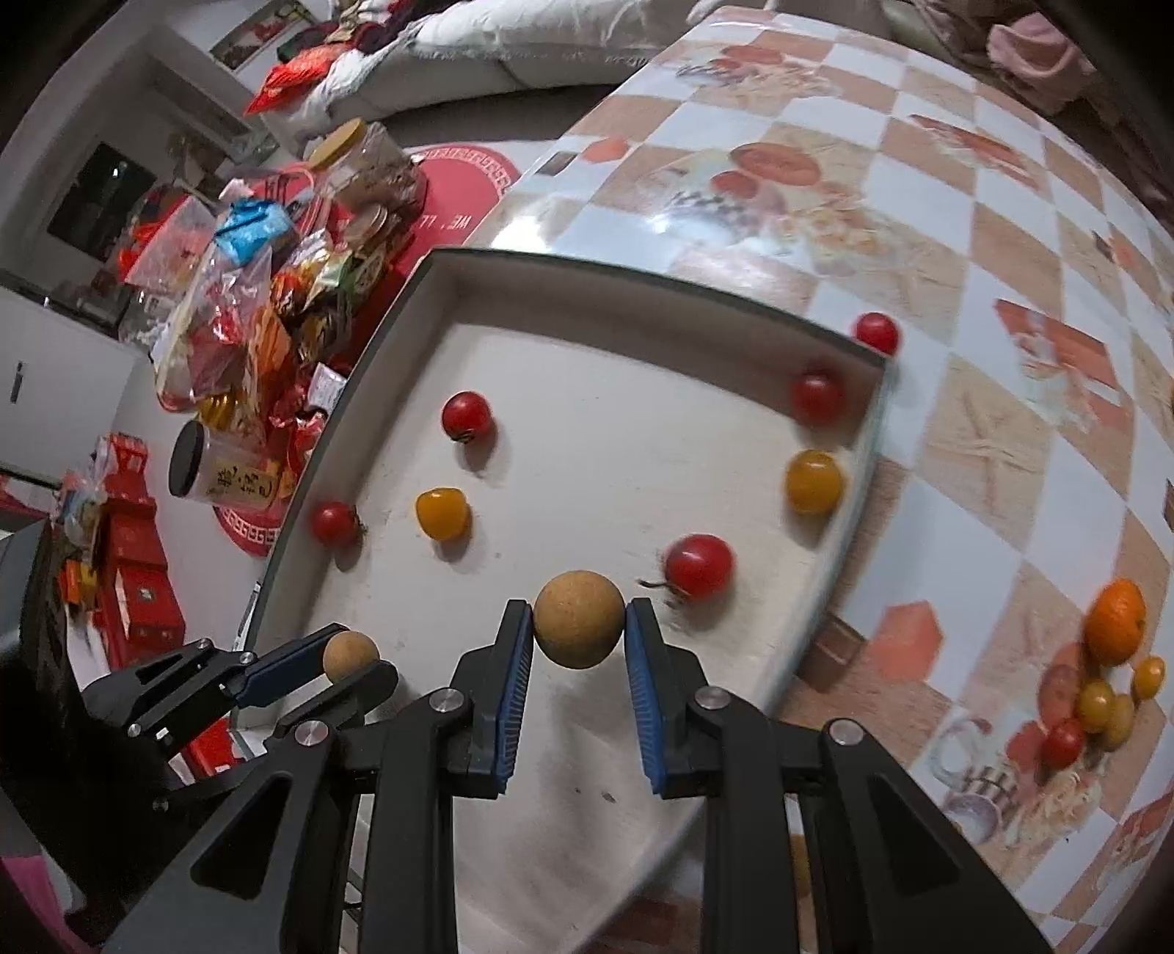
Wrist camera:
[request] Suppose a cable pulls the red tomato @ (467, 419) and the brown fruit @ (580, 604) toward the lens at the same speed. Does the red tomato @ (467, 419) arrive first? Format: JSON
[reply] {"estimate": "no"}
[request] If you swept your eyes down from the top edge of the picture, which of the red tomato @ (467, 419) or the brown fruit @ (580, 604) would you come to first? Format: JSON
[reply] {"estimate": "the red tomato"}
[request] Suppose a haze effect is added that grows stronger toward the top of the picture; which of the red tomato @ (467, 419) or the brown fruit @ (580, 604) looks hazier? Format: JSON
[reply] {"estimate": "the red tomato"}
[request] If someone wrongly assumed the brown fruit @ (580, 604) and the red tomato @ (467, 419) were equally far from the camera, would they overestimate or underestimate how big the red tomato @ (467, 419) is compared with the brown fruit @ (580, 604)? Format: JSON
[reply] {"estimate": "underestimate"}
